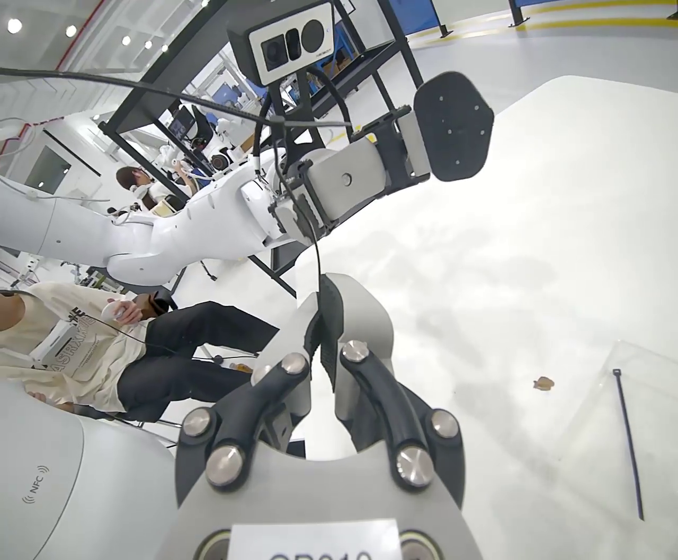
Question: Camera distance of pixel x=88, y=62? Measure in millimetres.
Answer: It's 2803mm away.

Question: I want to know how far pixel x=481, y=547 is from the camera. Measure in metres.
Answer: I'd estimate 0.162m.

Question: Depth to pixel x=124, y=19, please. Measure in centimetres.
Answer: 258.1cm or so.

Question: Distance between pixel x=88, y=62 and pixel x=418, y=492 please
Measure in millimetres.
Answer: Roughly 4770mm in a straight line.

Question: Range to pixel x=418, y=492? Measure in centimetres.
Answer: Roughly 5.8cm.

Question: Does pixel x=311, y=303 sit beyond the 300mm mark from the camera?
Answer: No

